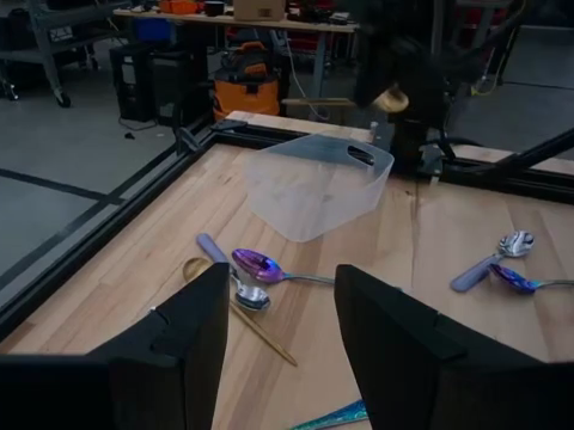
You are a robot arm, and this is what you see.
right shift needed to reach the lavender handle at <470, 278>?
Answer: yes
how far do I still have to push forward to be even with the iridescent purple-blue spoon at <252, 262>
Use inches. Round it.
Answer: 12in
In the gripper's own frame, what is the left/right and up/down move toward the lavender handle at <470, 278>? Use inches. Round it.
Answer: right 10in, then down 7in
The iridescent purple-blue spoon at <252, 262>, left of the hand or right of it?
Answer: left
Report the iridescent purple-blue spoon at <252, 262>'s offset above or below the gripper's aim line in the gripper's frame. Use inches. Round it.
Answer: down 6in
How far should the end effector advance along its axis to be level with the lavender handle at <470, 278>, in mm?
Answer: 310mm
